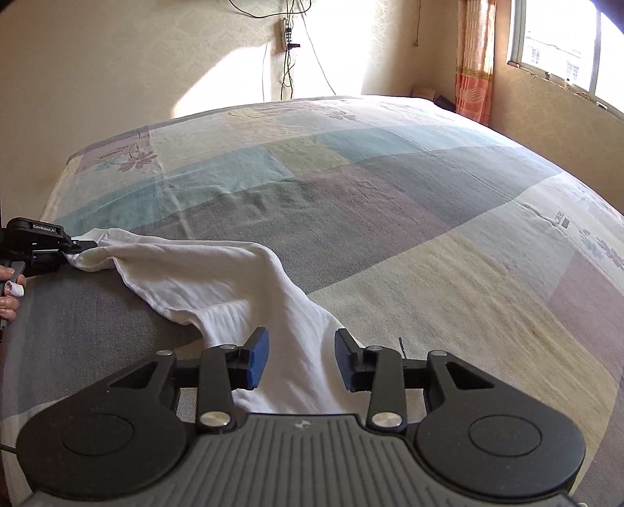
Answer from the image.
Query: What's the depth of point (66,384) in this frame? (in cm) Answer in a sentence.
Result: In camera coordinates, point (66,384) has a depth of 20 centimetres.
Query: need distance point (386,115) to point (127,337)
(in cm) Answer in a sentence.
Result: The straight-line distance between point (386,115) and point (127,337) is 97 centimetres.
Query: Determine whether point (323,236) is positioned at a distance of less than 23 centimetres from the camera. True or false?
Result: false
